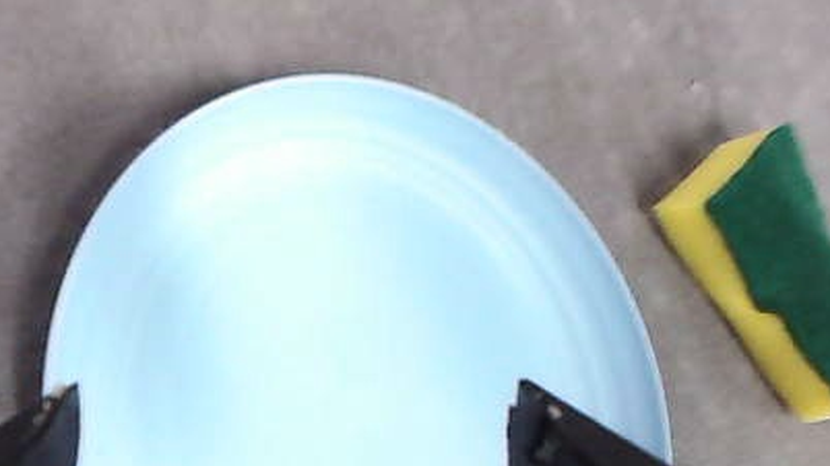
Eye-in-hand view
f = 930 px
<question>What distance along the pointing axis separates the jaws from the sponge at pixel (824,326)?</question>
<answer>20.5 cm</answer>
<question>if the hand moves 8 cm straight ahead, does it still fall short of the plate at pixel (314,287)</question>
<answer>yep</answer>
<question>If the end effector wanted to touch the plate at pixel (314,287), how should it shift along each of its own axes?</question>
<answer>right by 0.6 cm, down by 4.8 cm and forward by 15.2 cm</answer>
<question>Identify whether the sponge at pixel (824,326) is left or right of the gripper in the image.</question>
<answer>right</answer>
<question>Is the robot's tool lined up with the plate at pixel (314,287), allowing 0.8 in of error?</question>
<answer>nope</answer>
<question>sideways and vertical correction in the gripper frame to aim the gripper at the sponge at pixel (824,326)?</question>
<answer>right by 19.9 cm and down by 8.8 cm</answer>
